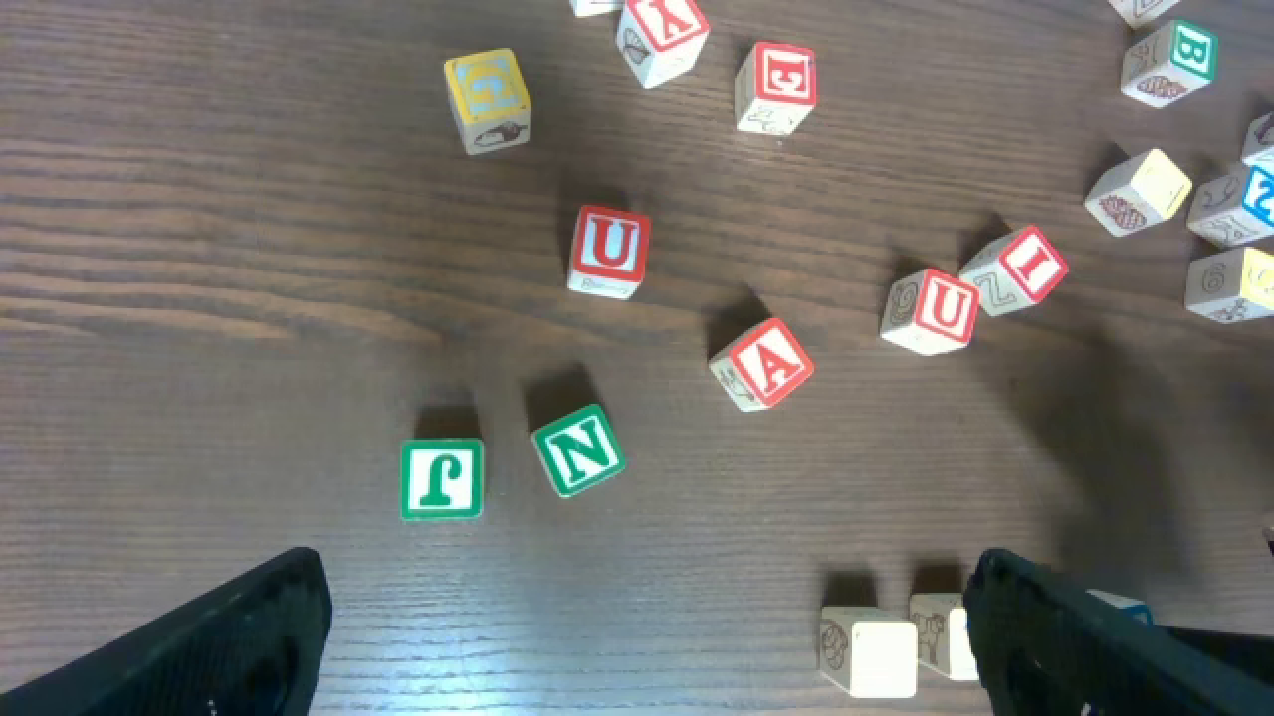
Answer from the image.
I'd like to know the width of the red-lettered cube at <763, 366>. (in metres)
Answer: about 0.037 metres
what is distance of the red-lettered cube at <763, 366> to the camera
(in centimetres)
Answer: about 28.0 centimetres
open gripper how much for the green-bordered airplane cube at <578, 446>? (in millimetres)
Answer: about 29 millimetres
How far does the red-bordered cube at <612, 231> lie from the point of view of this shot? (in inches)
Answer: about 10.8 inches
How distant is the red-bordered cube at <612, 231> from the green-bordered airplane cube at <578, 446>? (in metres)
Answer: about 0.091 metres
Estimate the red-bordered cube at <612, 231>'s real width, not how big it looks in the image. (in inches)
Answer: about 1.2 inches
